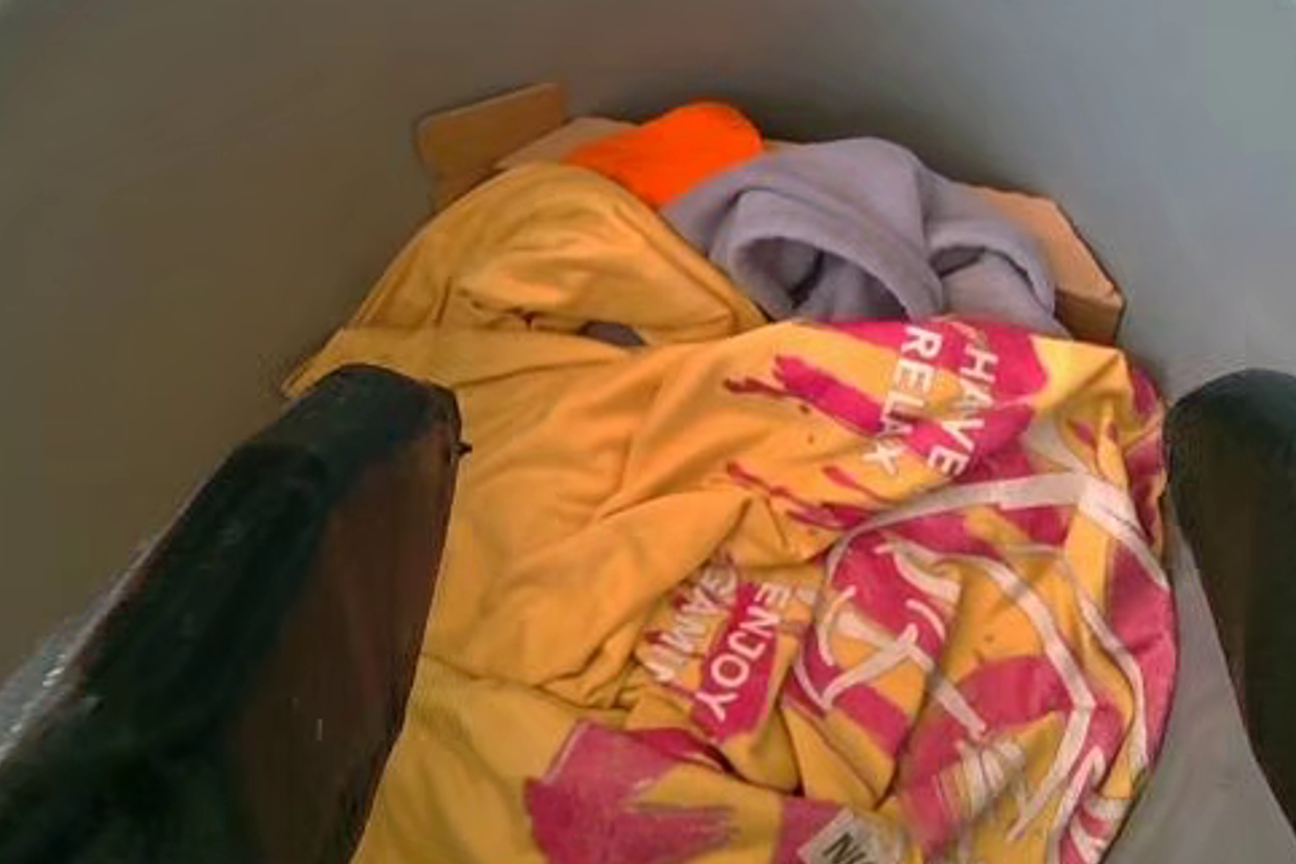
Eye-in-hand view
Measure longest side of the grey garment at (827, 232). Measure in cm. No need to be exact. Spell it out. ten centimetres
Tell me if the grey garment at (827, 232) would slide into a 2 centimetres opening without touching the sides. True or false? false
